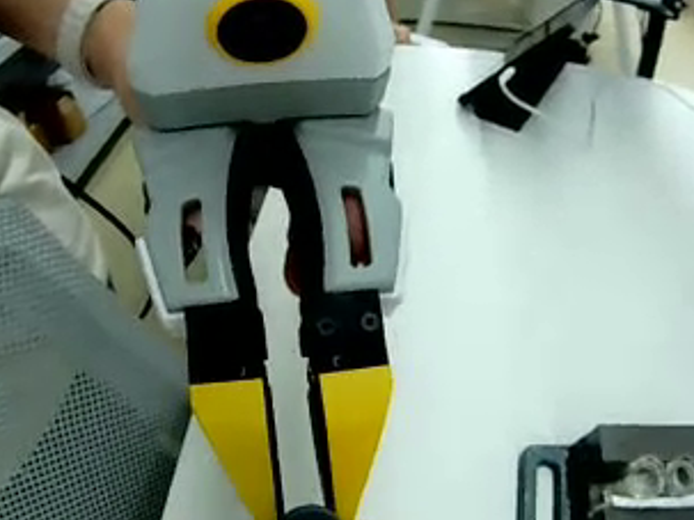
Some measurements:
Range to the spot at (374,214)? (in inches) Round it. Somewhere near 6 in.
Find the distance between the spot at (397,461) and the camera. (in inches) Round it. 9 in, roughly.
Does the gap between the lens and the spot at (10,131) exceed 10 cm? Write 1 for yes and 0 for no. 1
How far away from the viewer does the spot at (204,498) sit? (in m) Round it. It's about 0.23 m away.
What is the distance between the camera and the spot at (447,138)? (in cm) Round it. Roughly 44 cm from the viewpoint.
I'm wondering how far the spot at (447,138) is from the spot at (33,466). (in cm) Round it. Around 41 cm.
